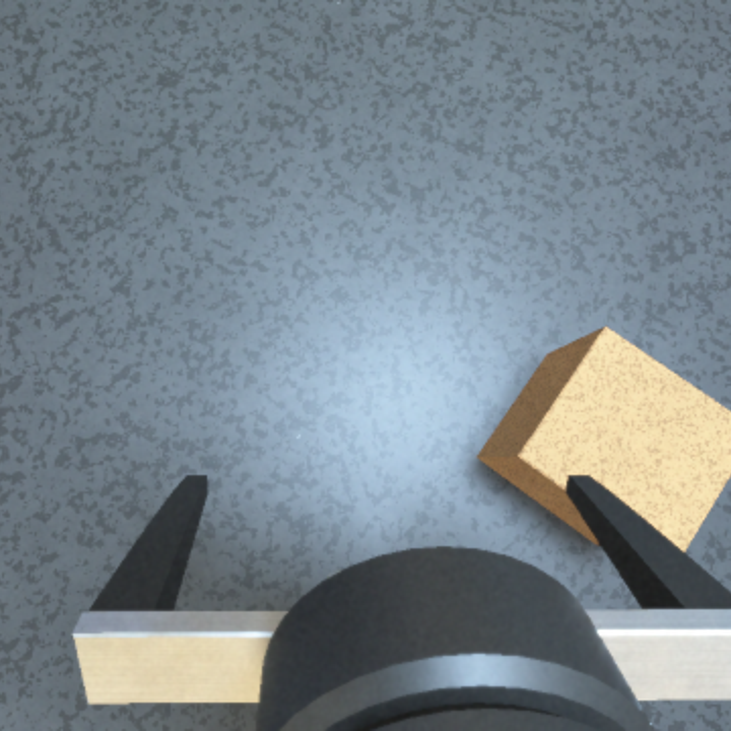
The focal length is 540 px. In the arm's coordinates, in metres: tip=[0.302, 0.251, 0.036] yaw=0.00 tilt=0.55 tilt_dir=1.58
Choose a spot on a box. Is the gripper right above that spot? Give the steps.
Box: at (618, 435)
Going straight down, the gripper lands at: (359, 472)
Error right in the image ≈ 0.104 m
Error up in the image ≈ 0.017 m
Image right, in the arm's axes = (cos(yaw), sin(yaw)) = (cos(0.00), sin(0.00)) = (1.000, 0.000)
Image up, in the arm's axes = (-sin(yaw), cos(yaw)) = (0.000, 1.000)
Move = error right · image right + error up · image up = 0.104 · (1.000, 0.000) + 0.017 · (0.000, 1.000) = (0.104, 0.017) m
Goal = tip + move = (0.302, 0.251) + (0.104, 0.017) = (0.406, 0.268) m
Length of the move = √(0.104² + 0.017²) = 0.105 m
Lined up (within 0.02 m)? 0.105 ≥ 0.02, so no
